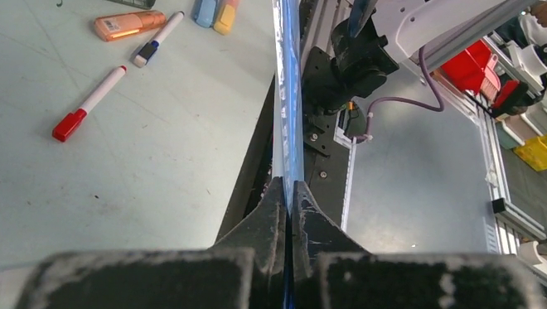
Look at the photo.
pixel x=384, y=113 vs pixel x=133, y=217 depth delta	301 mm
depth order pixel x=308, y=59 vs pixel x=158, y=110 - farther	pixel x=308, y=59
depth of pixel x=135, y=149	365 mm
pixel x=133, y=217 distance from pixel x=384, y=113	467 mm
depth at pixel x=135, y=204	343 mm
